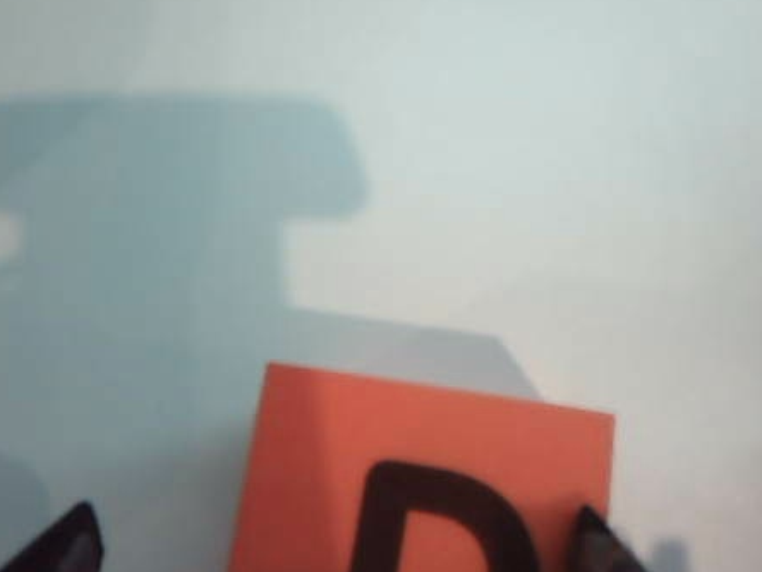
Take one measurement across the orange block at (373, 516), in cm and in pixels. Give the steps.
Real size: about 4.4 cm
Opposite edges: (244, 497), (565, 545)
Apparent size = sqrt((565 - 244)^2 + (545 - 497)^2) = 325 px
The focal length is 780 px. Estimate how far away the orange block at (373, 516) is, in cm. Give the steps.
Distance from the camera = focal length * real size / apparent size = 780 * 4.4 / 325 = 10.6 cm
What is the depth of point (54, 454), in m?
0.160
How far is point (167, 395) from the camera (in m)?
0.159
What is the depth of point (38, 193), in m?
0.168
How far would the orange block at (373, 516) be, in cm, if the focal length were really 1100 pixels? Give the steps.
Distance from the camera = focal length * real size / apparent size = 1100 * 4.4 / 325 = 14.9 cm
